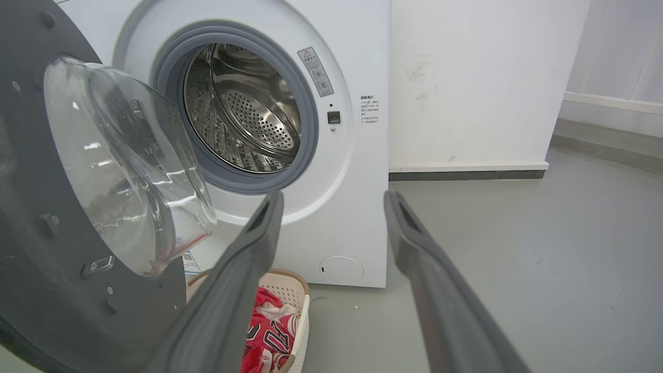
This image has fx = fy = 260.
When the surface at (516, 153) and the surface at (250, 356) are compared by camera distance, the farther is the surface at (516, 153).
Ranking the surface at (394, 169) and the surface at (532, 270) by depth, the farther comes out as the surface at (394, 169).
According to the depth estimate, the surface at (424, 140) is 105 cm from the camera.
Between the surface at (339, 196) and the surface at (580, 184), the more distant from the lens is the surface at (580, 184).
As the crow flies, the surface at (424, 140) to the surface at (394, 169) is 18 cm.
